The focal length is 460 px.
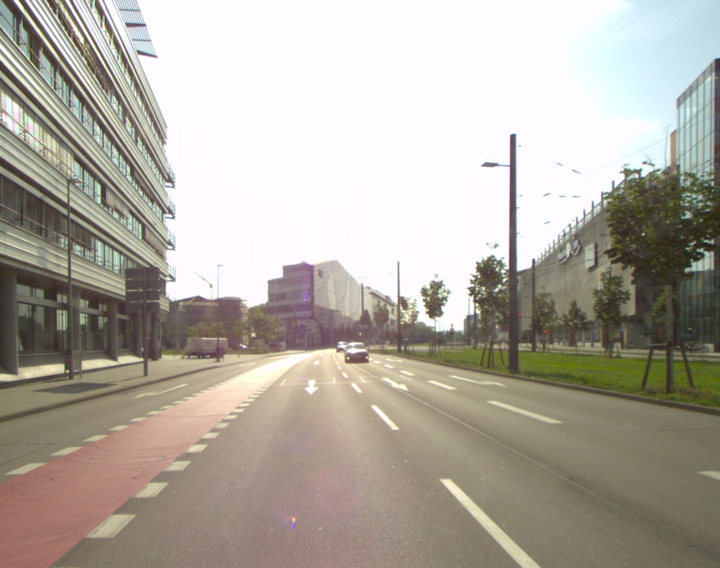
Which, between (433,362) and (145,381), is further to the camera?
(433,362)

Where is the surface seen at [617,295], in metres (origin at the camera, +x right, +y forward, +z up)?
(17.64, 34.95, -1.08)

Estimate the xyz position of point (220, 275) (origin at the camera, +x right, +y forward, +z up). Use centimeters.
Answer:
(-1279, 4073, 73)

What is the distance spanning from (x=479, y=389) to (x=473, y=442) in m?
7.54

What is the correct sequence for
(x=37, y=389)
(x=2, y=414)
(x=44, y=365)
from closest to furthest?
(x=2, y=414) < (x=37, y=389) < (x=44, y=365)

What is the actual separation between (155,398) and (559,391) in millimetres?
12414

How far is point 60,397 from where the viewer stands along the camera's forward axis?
43.4ft

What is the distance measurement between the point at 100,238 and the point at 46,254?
6446 millimetres

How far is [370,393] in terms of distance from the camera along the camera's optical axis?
46.5 feet

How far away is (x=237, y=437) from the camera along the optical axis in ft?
26.1

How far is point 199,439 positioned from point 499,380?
12091 mm

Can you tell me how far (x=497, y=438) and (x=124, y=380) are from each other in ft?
56.6

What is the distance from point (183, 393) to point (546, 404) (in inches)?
446

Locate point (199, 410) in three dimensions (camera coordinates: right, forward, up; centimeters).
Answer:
(-421, 1119, -327)

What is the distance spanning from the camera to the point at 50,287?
20330 mm

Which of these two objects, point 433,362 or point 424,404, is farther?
point 433,362

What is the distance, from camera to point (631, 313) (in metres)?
56.4

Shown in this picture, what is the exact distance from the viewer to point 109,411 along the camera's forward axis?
1134cm

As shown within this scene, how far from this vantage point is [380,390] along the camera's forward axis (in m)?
15.0

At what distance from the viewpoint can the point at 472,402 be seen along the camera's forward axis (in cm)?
1173

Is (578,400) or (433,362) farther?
(433,362)

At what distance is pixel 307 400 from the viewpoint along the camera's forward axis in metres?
12.9

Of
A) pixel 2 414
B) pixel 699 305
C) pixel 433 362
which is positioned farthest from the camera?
pixel 699 305
